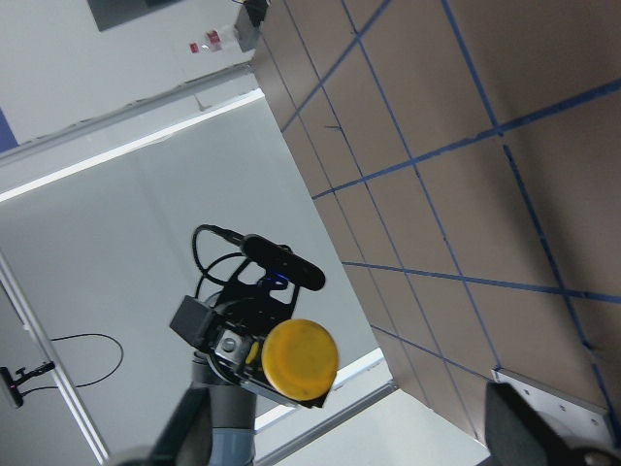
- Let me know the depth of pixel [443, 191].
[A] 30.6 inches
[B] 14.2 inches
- [A]
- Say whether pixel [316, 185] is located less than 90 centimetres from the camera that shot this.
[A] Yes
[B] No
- [B]
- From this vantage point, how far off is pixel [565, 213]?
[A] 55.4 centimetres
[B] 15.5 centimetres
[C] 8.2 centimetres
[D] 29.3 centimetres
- [A]
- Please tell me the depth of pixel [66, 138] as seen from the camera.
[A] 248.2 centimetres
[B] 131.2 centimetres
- [B]
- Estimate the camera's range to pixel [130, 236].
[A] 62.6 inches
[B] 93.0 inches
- [B]
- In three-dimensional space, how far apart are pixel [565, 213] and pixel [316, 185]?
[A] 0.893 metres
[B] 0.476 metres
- [A]
